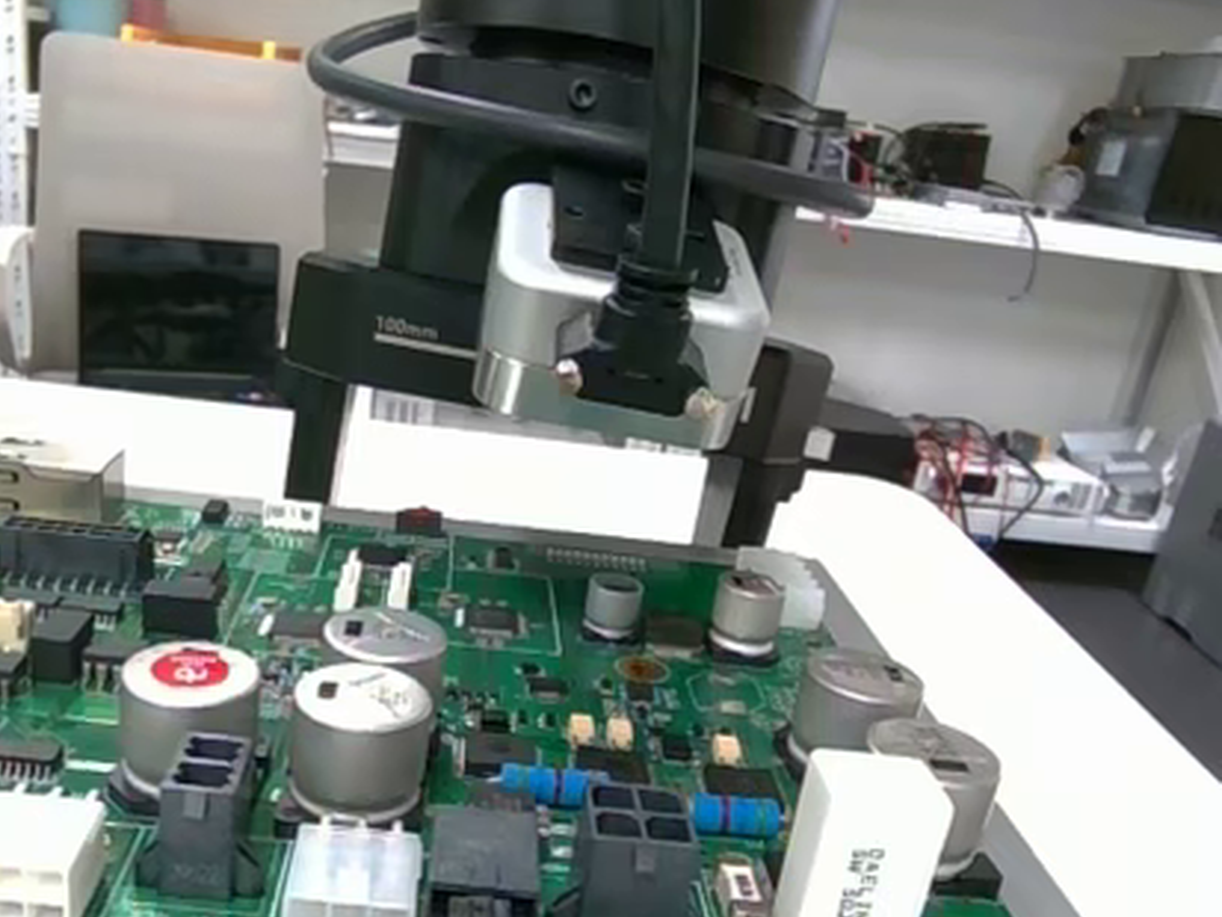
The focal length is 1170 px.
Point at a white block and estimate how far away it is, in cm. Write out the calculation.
Location: (859, 862)
Endpoints: (789, 853), (930, 885)
Apparent size = sqrt((930 - 789)^2 + (885 - 853)^2) = 145 px
True size: about 1.6 cm
Distance = focal length * true size / apparent size = 1170 * 1.6 / 145 = 12.9 cm
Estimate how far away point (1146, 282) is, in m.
2.877
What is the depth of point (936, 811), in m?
0.130
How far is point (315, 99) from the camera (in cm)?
177.0
